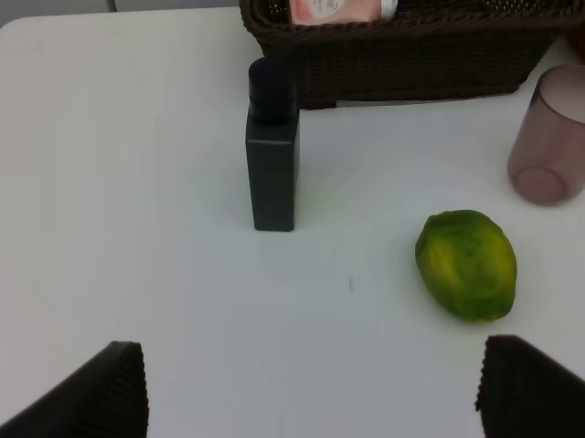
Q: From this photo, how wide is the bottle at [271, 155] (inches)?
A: Approximately 1.4 in.
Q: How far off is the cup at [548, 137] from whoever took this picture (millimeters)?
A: I'd say 417 mm.
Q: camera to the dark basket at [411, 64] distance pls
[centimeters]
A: The depth is 50.2 cm.
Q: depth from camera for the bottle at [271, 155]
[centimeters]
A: Roughly 37.2 cm.
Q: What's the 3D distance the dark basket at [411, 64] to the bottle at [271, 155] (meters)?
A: About 0.201 m apart.
